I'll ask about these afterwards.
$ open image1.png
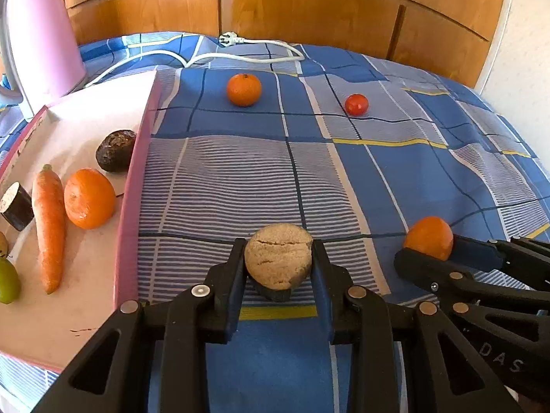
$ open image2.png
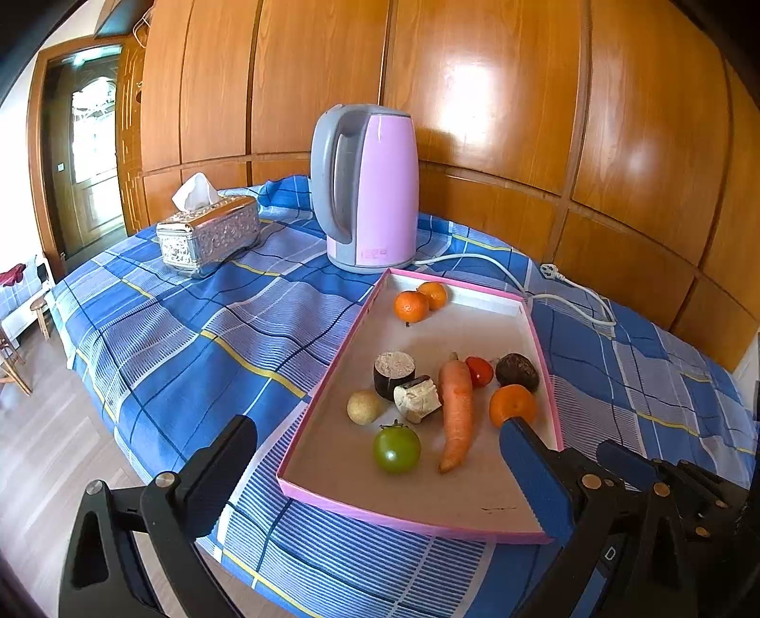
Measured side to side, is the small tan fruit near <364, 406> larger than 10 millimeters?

Yes.

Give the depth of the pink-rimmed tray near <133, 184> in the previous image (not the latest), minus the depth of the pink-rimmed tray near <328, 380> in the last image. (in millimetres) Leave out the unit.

-90

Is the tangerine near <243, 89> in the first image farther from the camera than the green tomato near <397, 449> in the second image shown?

Yes.

